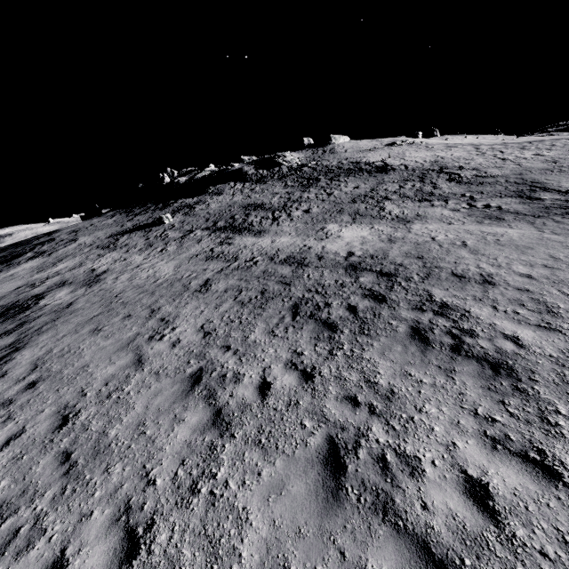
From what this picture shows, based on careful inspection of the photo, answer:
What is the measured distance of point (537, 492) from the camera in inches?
146

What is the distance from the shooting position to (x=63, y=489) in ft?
16.4

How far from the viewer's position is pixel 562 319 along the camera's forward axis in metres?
7.01

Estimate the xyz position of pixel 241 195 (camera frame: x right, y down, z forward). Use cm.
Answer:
(-629, -1302, 4147)

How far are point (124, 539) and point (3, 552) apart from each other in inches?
73.3

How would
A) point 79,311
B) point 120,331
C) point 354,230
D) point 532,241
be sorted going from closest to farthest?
point 120,331, point 532,241, point 79,311, point 354,230

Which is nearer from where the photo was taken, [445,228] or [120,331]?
[120,331]

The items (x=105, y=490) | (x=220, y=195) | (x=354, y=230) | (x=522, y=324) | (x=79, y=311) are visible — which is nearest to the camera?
(x=105, y=490)

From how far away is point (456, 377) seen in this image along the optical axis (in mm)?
5863

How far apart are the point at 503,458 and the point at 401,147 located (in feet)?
182

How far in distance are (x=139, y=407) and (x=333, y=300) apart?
6527 mm

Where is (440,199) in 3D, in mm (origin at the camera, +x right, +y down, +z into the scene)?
(12134, -6603, 22125)

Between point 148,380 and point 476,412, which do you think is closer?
point 476,412

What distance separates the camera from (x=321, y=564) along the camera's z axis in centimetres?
338

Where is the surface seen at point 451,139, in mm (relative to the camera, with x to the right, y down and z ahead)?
(40540, -35350, 69188)

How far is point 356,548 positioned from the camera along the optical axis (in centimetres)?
346

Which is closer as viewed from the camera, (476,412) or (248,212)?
(476,412)

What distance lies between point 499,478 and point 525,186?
24.8 metres

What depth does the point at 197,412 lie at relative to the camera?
20.2 ft

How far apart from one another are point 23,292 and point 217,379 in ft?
68.8

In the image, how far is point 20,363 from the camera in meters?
9.88

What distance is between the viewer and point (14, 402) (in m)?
7.77

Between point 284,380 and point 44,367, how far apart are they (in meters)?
8.22
